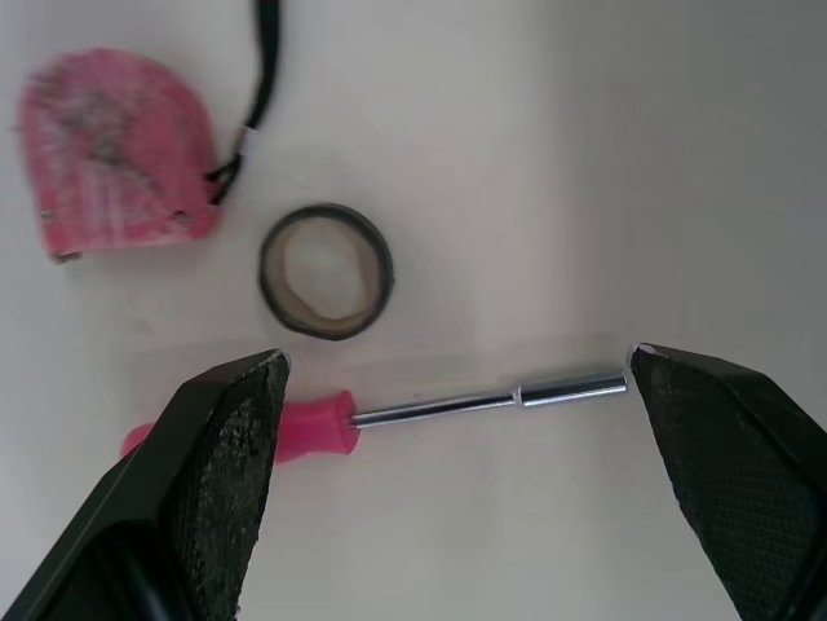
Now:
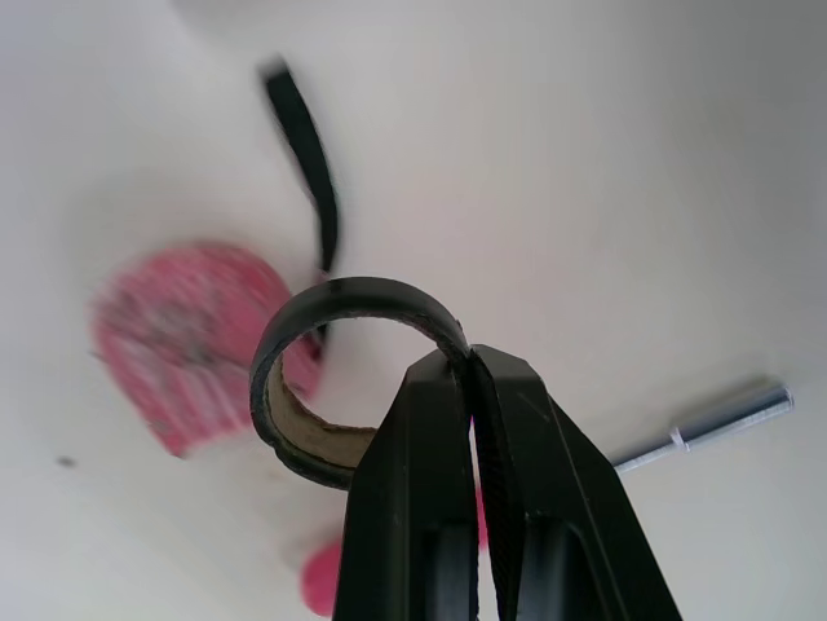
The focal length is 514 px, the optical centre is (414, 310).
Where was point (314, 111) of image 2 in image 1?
out of view
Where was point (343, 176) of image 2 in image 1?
[288, 37]
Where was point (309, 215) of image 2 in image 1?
[250, 64]
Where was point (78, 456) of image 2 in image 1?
out of view
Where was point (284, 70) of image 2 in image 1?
out of view
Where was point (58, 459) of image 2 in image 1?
out of view
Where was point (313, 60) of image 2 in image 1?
out of view
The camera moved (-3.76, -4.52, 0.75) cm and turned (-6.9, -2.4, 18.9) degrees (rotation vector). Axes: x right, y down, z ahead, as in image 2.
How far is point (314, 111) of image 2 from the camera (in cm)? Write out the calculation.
Same point in image 1: out of view, so can't triangulate
Depth by eye ≈ 12.0 cm
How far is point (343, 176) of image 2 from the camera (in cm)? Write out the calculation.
Same point in image 1: (288, 37)
Lens distortion: small
Corrected for the turn = (288, 37) rotated by (6.9, 2.4, -18.9) degrees = (206, 14)
Parallax in y = 14 - 176 = -162 px
Pixels from centre = 14 - 310 = -296 px
Depth = (focal length * move down - pixels from centre * move ahead) / parallax = (514 * (-4.52) - (-296) * 0.75) / (-162) = (-2323.28 - (-222)) / (-162) = -2101.28 / (-162) = 13.0 cm
